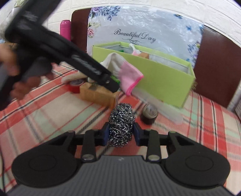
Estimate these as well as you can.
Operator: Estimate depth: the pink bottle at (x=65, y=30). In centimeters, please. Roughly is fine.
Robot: Around 46cm
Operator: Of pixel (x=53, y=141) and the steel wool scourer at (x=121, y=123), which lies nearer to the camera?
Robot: Pixel (x=53, y=141)
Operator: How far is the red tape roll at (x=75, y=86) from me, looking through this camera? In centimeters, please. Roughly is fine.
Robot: Around 24cm
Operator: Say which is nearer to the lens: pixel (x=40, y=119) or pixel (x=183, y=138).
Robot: Pixel (x=183, y=138)
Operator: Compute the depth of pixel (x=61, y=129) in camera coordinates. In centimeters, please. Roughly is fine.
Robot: Around 16cm
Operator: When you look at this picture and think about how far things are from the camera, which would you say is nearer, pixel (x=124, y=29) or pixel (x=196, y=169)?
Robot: Pixel (x=196, y=169)
